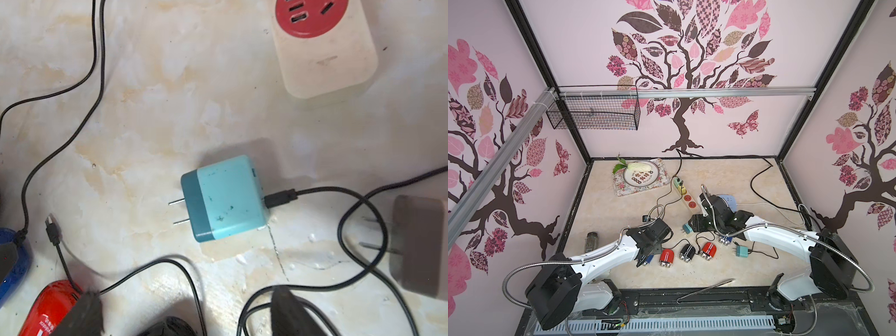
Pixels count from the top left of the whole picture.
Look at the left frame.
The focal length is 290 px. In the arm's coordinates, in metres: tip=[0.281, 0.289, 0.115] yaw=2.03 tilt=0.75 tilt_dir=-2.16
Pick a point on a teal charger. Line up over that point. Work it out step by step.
Teal charger: at (224, 196)
Where the gripper would land: (254, 252)
Offset right in the picture ≈ -0.011 m
Offset up in the picture ≈ 0.033 m
Picture right, in the arm's axes = (cos(yaw), sin(yaw)) = (cos(2.03), sin(2.03)) = (-0.443, 0.896)
Picture up, in the arm's axes = (-sin(yaw), cos(yaw)) = (-0.896, -0.443)
Move = offset right * picture right + offset up * picture up = -0.011 * (-0.443, 0.896) + 0.033 * (-0.896, -0.443) = (-0.025, -0.024) m
Target = tip + move = (0.281, 0.289) + (-0.025, -0.024) = (0.256, 0.265) m
Distance to move = sqrt((-0.025)^2 + (-0.024)^2) = 0.035 m
Lined up already (within 0.02 m)? 0.035 >= 0.02, so no
